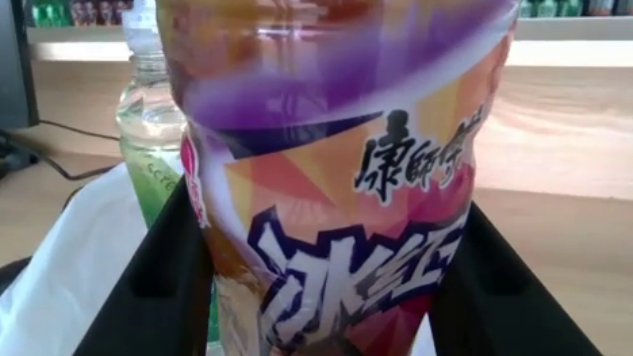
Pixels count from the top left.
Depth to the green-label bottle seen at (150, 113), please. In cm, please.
roughly 21.2 centimeters
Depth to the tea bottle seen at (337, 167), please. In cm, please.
roughly 6.8 centimeters
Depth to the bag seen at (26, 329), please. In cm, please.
roughly 22.3 centimeters
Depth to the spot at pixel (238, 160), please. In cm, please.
roughly 7.0 centimeters
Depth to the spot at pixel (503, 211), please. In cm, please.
roughly 45.1 centimeters
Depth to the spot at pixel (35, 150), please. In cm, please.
roughly 56.5 centimeters
